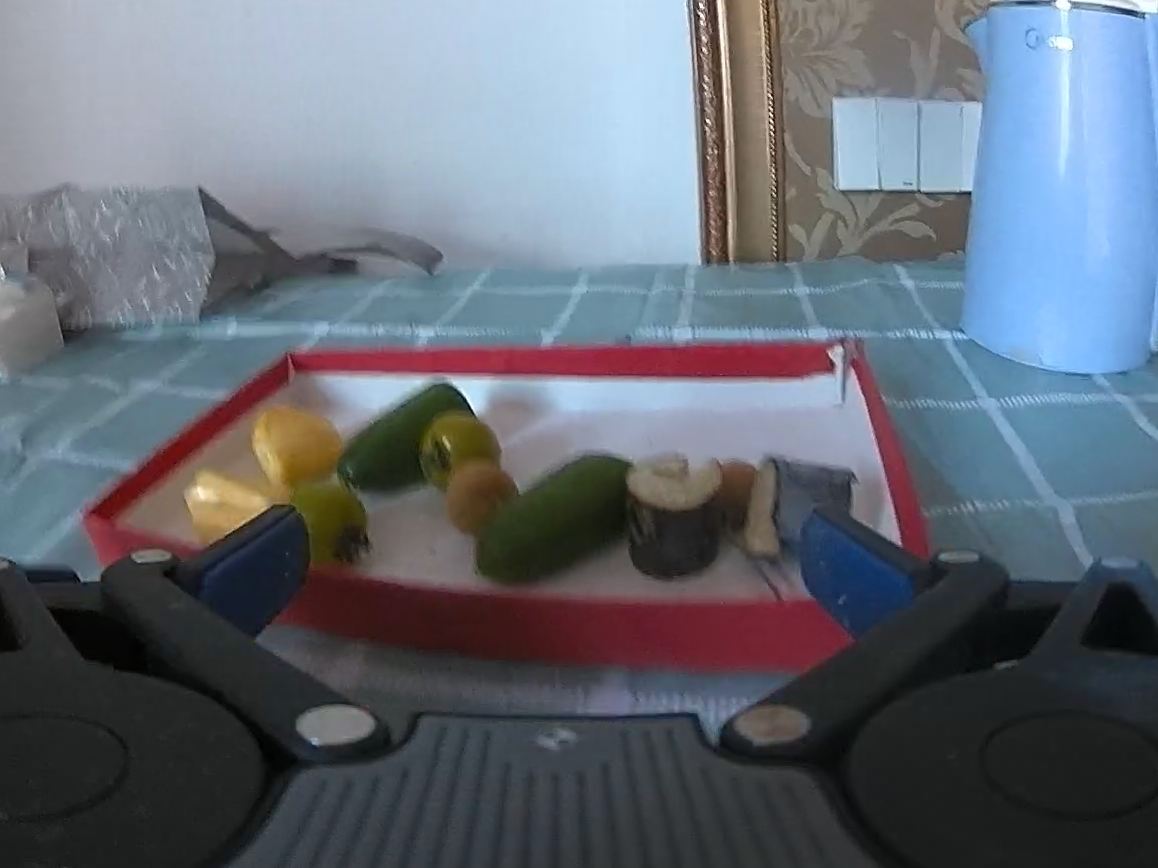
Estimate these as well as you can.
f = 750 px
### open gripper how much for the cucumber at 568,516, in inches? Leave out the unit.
1.3

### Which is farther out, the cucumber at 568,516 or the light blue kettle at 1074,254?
light blue kettle

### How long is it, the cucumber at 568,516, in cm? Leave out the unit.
6.3

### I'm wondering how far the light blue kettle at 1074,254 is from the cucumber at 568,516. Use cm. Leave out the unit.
34.7

